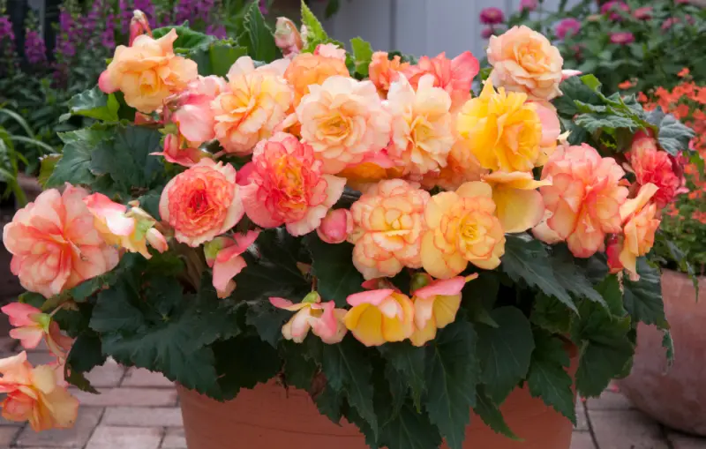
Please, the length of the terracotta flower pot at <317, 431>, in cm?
About 33.1 cm.
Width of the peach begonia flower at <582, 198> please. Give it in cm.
About 9.0 cm.
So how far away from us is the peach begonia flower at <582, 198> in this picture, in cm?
About 100.7 cm.
